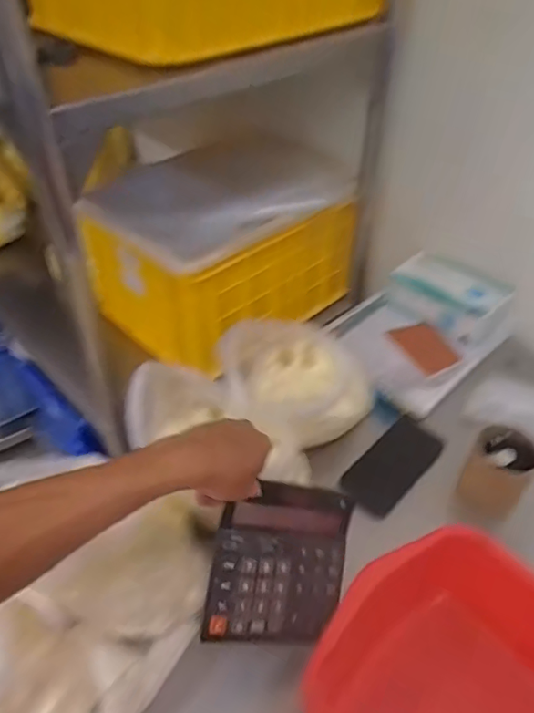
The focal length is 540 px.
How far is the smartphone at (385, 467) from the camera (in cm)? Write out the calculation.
Edge pixels: (425, 429), (356, 505)
True span parallel to the image plane: about 15.0 cm
Apparent span = sqrt((425 - 356)^2 + (505 - 429)^2) = 103 px
Distance = focal length * true span / apparent span = 540 * 15.0 / 103 = 78.6 cm
